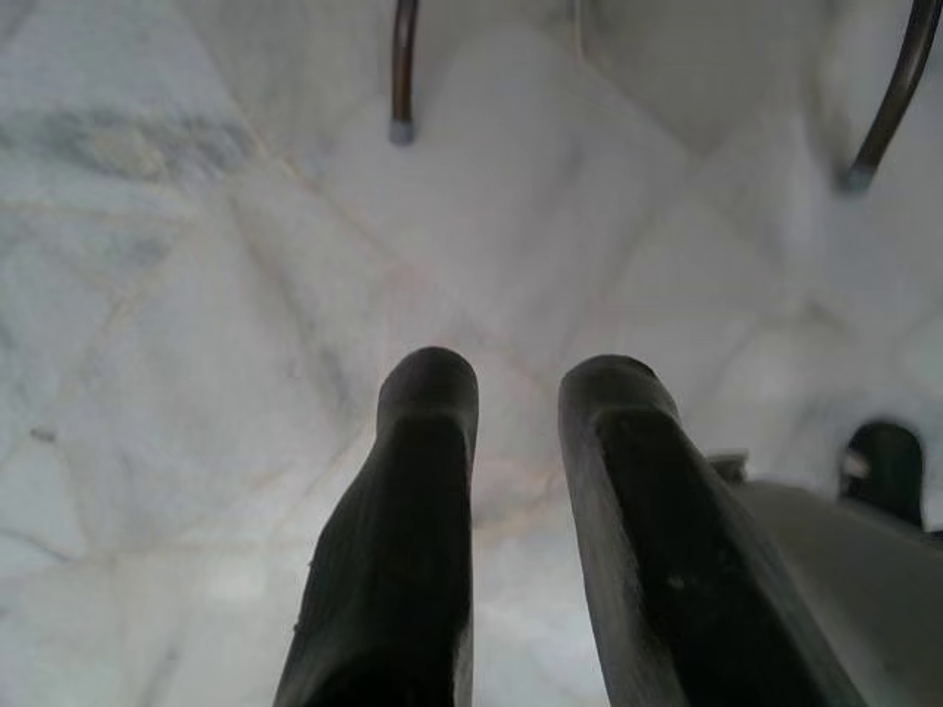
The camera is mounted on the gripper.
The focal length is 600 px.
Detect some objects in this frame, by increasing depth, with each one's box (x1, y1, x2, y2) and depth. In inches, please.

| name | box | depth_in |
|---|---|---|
| brown metal chair leg | [847, 0, 943, 190] | 20.0 |
| black shoe | [840, 420, 924, 530] | 22.4 |
| brown metal chair leg | [390, 0, 420, 146] | 23.6 |

